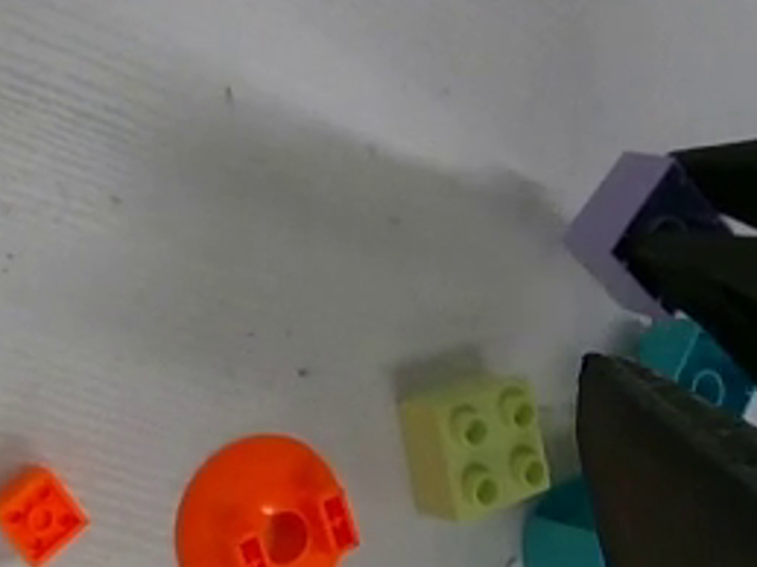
The light green square brick at (472, 431) — how wide is it in reality? 3.7 centimetres
What's the camera's distance to the light green square brick at (472, 431)? 30.1 centimetres
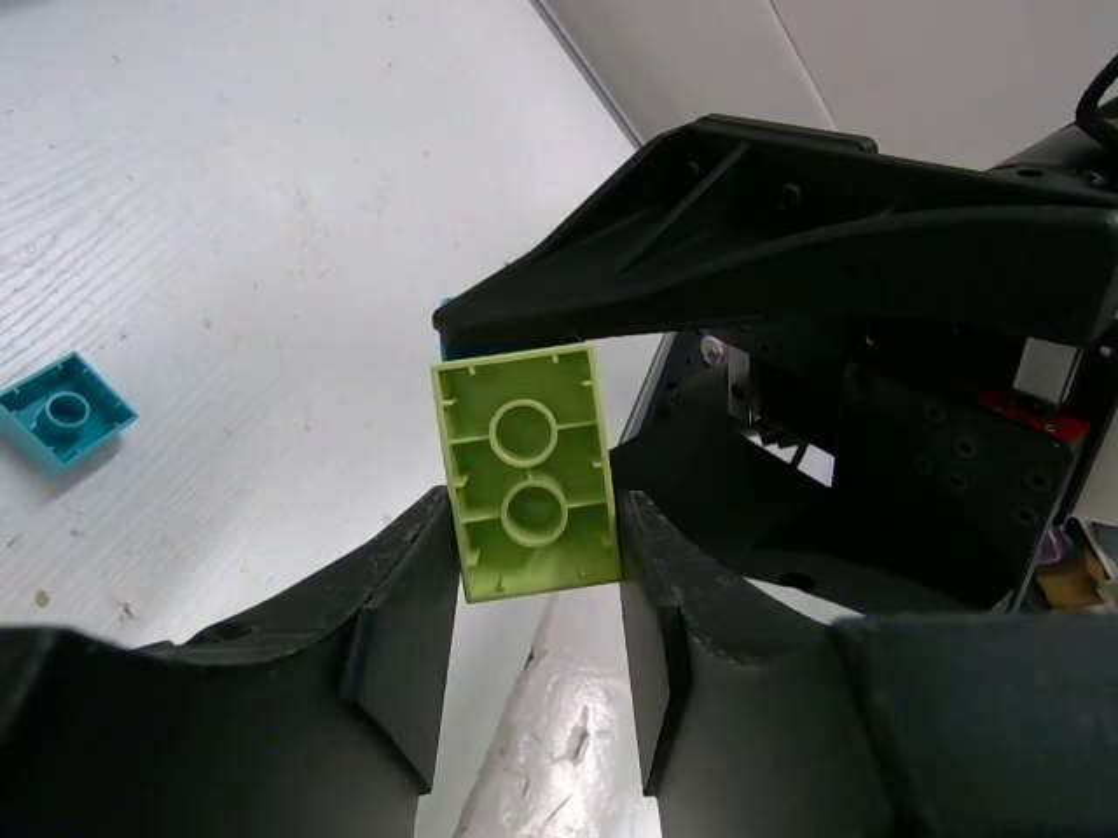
The light green brick at (521, 428) — how wide is it in reality? 3.2 centimetres
What's the camera's distance to the small teal brick at (60, 414)? 24.5 centimetres
